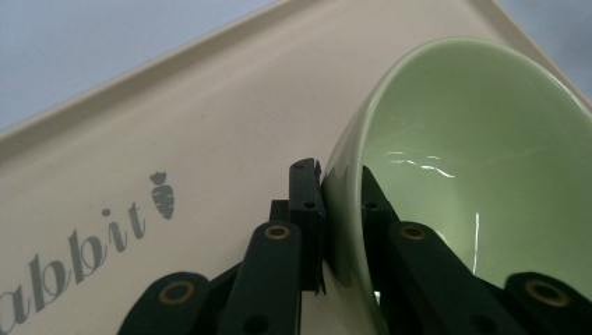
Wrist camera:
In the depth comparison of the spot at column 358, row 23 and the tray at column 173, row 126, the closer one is the tray at column 173, row 126.
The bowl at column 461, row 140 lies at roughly 12.6cm from the camera.
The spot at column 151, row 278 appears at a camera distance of 11.5cm.
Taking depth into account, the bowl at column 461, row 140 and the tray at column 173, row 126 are 12.4cm apart.
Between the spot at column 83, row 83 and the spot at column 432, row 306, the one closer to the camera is the spot at column 432, row 306.
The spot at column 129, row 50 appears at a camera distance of 14.2cm.
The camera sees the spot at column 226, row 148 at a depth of 13.9cm.
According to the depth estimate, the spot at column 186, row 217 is 12.5cm from the camera.
